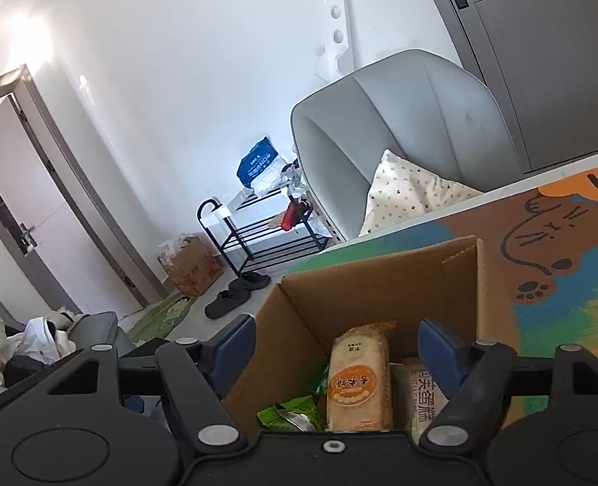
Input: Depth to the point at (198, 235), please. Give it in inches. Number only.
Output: 100.0
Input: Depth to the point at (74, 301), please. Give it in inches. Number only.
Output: 113.1
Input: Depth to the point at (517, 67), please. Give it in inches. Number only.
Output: 55.3
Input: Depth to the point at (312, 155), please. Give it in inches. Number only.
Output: 29.6
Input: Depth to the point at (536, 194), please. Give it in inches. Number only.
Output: 14.6
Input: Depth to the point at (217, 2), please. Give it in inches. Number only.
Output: 65.0
